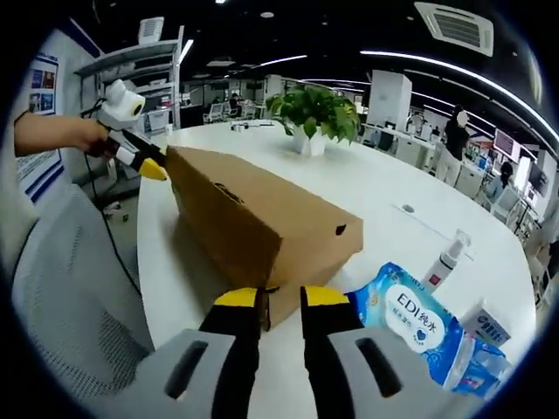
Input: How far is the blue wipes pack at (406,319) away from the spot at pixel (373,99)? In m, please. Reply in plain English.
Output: The distance of the blue wipes pack at (406,319) from the spot at pixel (373,99) is about 5.77m.
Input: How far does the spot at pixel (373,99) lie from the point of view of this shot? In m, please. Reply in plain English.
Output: Relative to the camera, the spot at pixel (373,99) sits at a depth of 4.20m.
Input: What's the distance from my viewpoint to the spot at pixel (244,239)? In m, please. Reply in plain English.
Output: The spot at pixel (244,239) is at a depth of 0.12m.
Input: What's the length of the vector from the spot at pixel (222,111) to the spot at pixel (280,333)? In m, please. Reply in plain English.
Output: Measured point to point, the spot at pixel (222,111) and the spot at pixel (280,333) are 5.57m apart.
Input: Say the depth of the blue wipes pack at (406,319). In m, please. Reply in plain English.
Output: The depth at the blue wipes pack at (406,319) is 0.14m.
